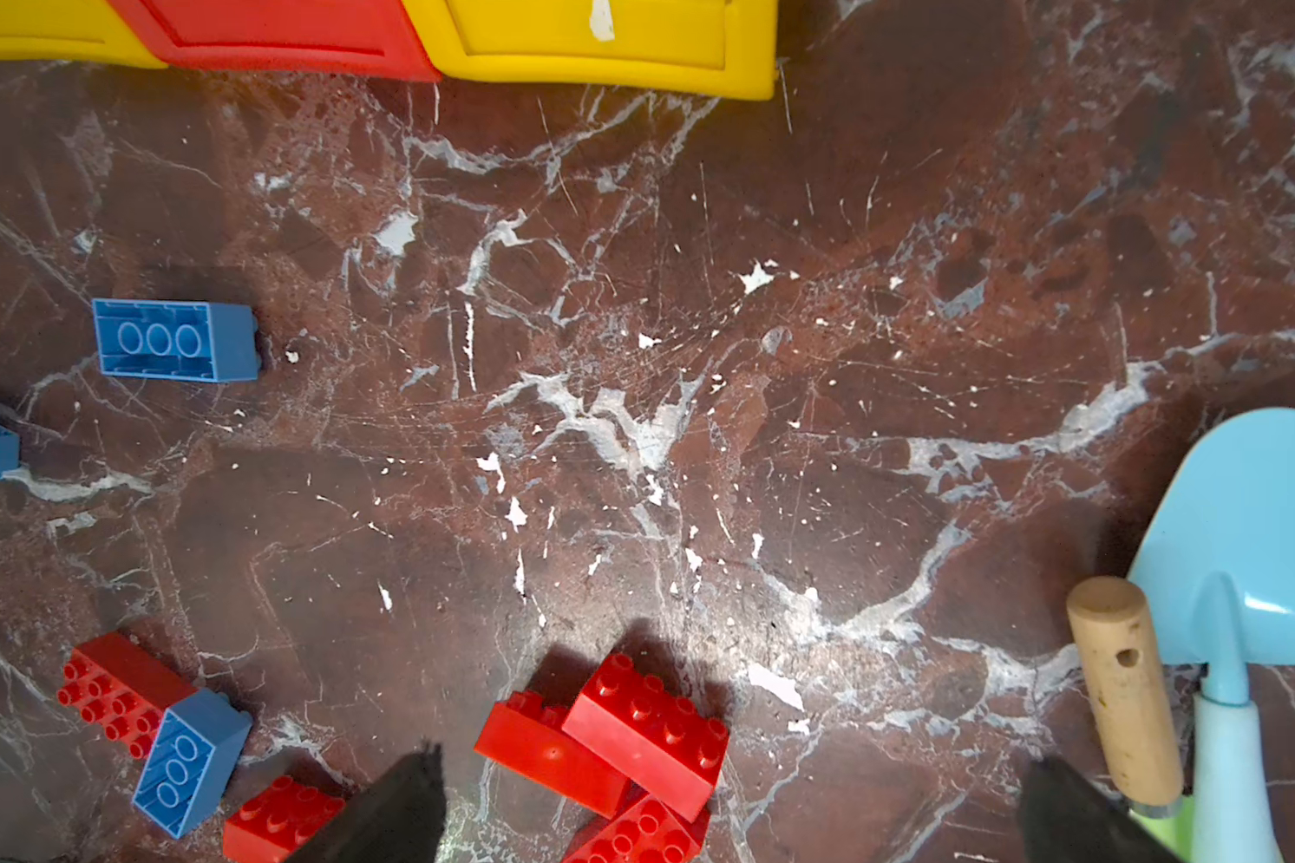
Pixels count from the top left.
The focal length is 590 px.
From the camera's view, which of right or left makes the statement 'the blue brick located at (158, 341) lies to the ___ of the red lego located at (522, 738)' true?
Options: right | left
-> left
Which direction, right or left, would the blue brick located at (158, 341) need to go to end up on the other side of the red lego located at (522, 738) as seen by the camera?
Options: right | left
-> right
